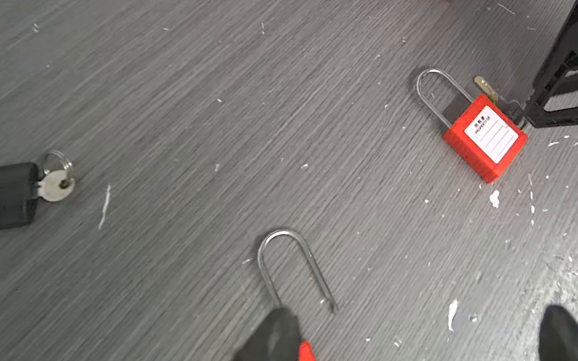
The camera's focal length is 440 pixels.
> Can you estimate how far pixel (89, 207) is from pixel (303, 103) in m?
Roughly 0.135 m.
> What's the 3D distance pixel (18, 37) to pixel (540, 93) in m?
Roughly 0.341 m.
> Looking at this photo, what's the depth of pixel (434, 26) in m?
Roughly 0.325 m.
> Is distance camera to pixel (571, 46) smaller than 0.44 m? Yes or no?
Yes.
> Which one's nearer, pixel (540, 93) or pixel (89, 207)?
Pixel (540, 93).
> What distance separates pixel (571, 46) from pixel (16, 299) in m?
Roughly 0.326 m.
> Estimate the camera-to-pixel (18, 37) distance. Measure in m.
Roughly 0.334 m.
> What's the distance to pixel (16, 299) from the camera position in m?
Roughly 0.297 m.
